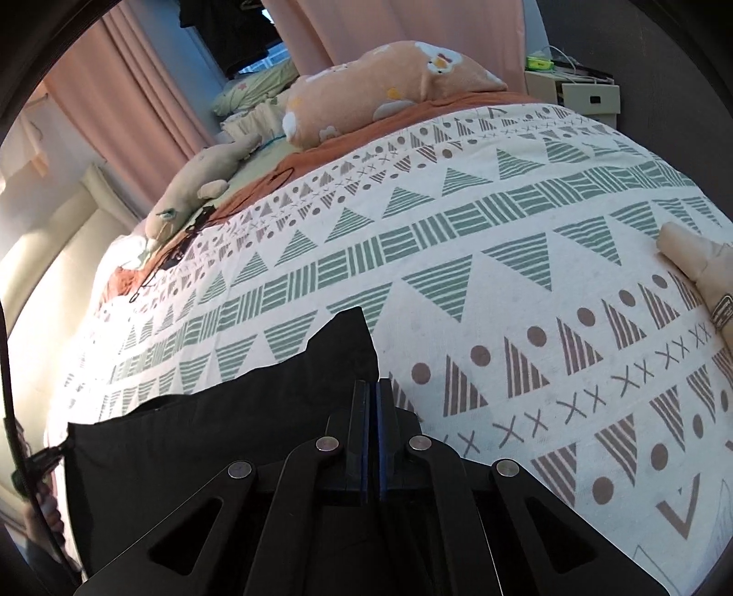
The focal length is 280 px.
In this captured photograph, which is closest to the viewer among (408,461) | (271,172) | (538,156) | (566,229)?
(408,461)

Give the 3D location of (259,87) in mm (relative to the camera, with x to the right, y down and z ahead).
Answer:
(-587, -1188, 1031)

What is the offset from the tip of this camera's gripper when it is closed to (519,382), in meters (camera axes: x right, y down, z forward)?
(0.099, 0.009, 0.039)

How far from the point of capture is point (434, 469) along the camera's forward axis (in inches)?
2.63

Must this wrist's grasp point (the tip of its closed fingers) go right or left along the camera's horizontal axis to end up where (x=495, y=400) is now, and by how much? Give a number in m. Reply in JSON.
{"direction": "right", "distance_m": 0.081}

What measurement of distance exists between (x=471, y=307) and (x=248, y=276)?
1.060 feet

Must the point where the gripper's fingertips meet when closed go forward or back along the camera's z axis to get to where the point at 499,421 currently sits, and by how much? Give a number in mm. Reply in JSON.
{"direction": "forward", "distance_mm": 30}

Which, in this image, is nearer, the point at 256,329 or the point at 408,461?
the point at 408,461

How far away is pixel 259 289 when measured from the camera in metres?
0.36

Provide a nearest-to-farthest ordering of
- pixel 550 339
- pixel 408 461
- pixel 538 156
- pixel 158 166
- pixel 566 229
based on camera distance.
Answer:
pixel 408 461, pixel 550 339, pixel 566 229, pixel 538 156, pixel 158 166

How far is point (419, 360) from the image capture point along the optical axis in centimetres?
21.0

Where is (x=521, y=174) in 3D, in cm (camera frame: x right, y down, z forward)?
(19.1, -17.9, 29.0)

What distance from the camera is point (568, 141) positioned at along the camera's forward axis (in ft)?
0.95

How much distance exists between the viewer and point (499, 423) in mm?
158

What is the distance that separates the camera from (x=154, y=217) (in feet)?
2.68

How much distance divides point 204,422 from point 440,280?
0.27 metres

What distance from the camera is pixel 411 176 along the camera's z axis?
37.9cm

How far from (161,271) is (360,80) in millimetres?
783

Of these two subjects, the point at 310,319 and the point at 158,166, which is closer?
the point at 310,319

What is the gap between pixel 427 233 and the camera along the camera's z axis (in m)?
0.30

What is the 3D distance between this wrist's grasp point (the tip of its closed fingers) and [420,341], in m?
0.10

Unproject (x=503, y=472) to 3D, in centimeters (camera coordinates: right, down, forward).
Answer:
(3.7, 4.4, 6.4)

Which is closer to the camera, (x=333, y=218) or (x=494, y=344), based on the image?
(x=494, y=344)

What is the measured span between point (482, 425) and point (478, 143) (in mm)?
408

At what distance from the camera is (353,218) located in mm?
373

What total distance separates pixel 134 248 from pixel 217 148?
1.914 feet

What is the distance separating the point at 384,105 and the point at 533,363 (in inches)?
28.94
